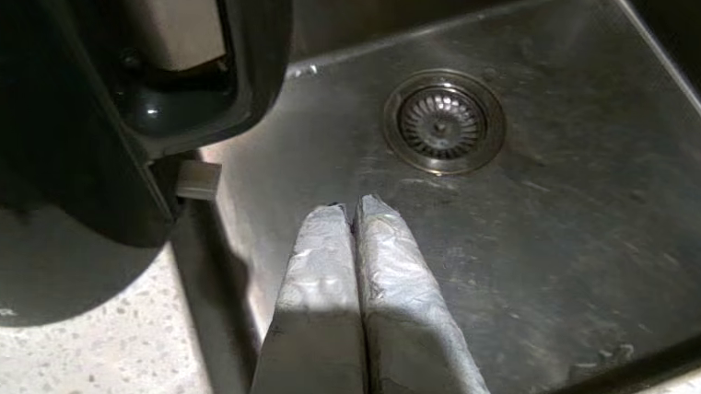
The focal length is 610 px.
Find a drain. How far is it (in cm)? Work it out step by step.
Pixel: (445, 116)
Edge pixels: (384, 121), (504, 121)
Size in pixels = 504 - 384 = 120 px
Real size: about 11.5 cm
Distance = focal length * real size / size in pixels = 610 * 11.5 / 120 = 58.5 cm
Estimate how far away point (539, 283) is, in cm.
51.4
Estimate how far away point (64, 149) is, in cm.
18.7
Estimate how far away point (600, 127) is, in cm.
56.9
